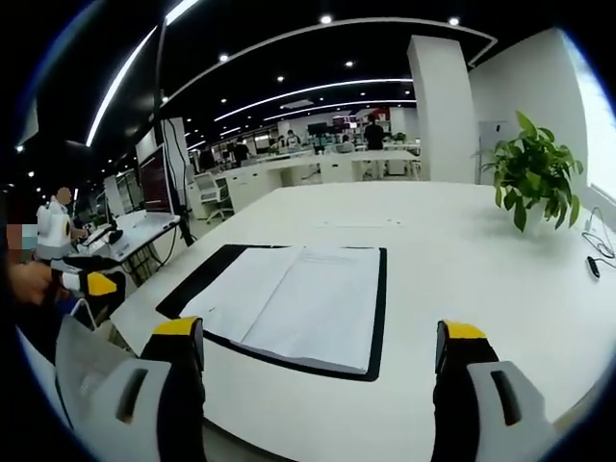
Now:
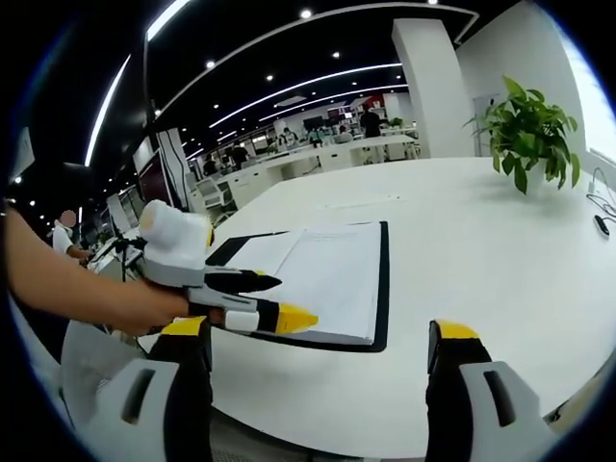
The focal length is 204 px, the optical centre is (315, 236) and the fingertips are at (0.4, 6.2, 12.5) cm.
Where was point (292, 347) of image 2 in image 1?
[287, 370]
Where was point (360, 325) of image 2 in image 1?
[355, 355]
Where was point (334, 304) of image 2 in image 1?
[330, 332]
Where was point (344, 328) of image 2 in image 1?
[339, 357]
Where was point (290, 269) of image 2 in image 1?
[287, 290]
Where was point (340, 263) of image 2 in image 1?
[338, 289]
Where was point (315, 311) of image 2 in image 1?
[310, 337]
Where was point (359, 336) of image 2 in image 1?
[353, 366]
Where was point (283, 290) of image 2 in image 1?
[279, 310]
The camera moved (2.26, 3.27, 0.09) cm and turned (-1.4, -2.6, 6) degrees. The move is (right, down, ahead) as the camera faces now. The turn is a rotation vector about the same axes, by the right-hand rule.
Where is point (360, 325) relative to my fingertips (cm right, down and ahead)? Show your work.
Match in image 1: (355, 355)
Lens distortion: too large to triangulate
Depth by eye ≈ 22.3 cm
Right of the camera ≈ 5.3 cm
Down from the camera ≈ 10.7 cm
Offset = (right, down, depth) − fingertips = (5.3, 10.7, 22.3) − (0.4, 6.2, 12.5) = (4.9, 4.5, 9.8) cm
Is that point where the fingertips would close? no
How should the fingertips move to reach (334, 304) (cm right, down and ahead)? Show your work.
Match in image 1: (330, 332)
Lens distortion: too large to triangulate
Depth by eye ≈ 26.6 cm
Right of the camera ≈ 2.5 cm
Down from the camera ≈ 9.3 cm
Offset = (right, down, depth) − fingertips = (2.5, 9.3, 26.6) − (0.4, 6.2, 12.5) = (2.1, 3.1, 14.1) cm
Is that point where the fingertips would close? no
